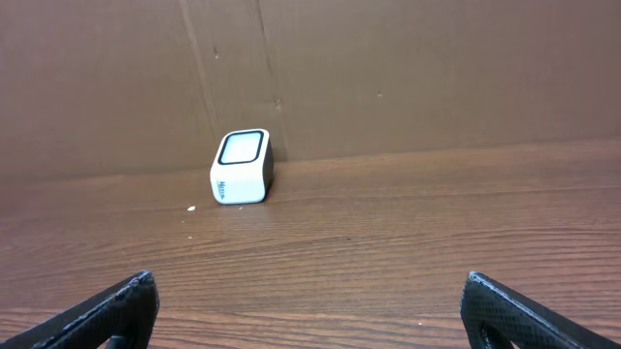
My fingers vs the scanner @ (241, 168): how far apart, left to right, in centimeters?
left by 10.9

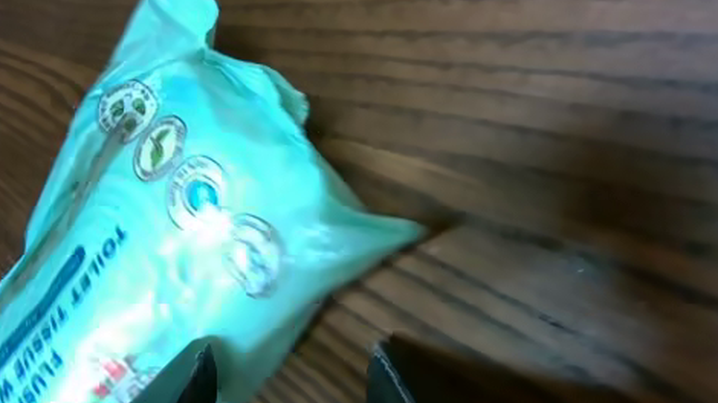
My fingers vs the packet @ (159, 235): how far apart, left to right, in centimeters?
left by 2.4

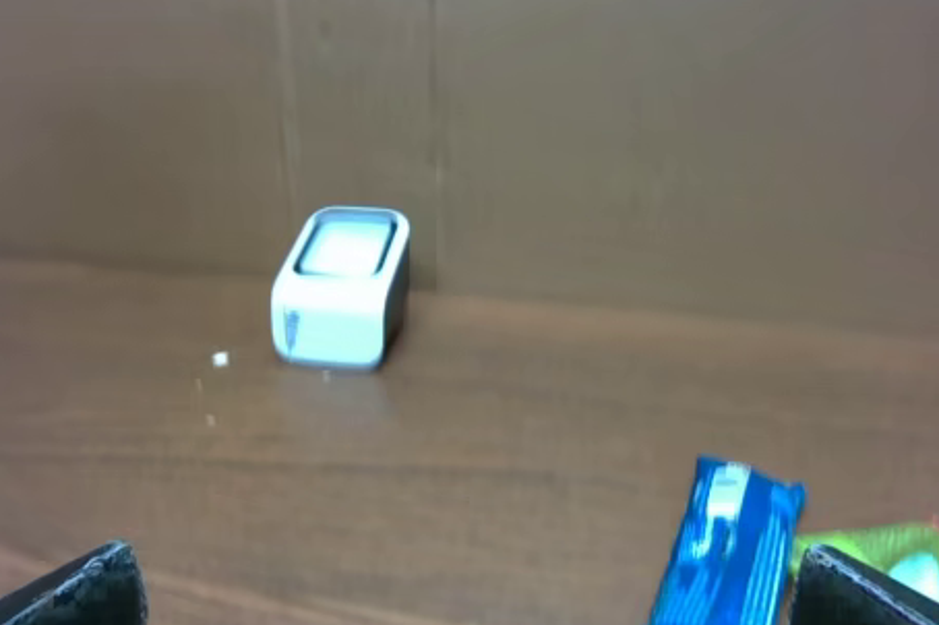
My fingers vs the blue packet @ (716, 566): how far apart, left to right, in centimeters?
right by 11.3

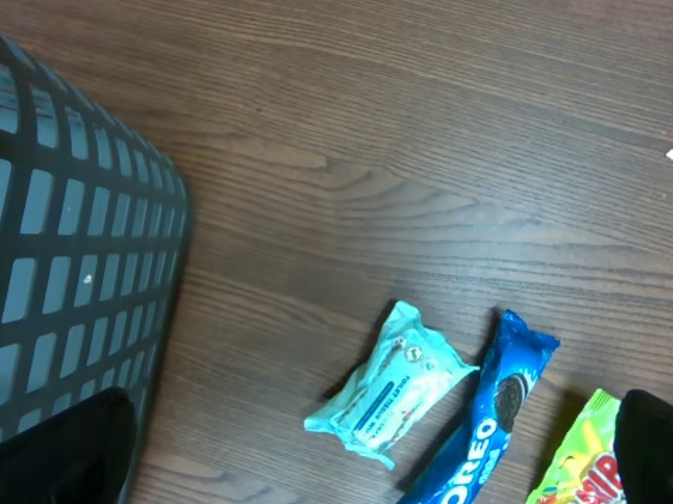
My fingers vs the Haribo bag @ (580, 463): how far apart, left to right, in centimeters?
right by 16.4

